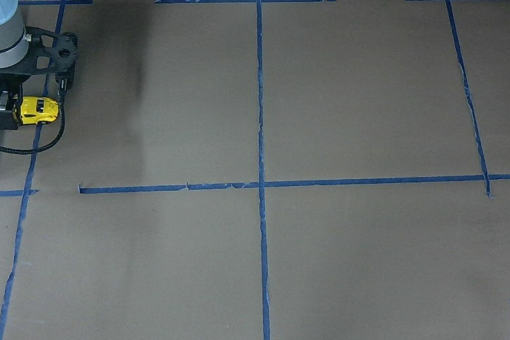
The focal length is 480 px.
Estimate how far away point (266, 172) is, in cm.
84.0
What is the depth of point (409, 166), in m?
0.856
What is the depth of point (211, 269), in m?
0.773
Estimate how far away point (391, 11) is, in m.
0.999
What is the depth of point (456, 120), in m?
0.899
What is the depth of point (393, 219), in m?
0.816
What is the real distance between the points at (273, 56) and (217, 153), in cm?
22.5
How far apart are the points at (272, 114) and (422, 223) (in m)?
0.329
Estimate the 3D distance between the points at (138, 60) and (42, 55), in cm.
24.8
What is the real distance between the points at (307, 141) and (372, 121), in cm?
12.8
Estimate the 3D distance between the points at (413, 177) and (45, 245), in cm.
62.9
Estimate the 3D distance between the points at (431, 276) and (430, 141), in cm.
24.1
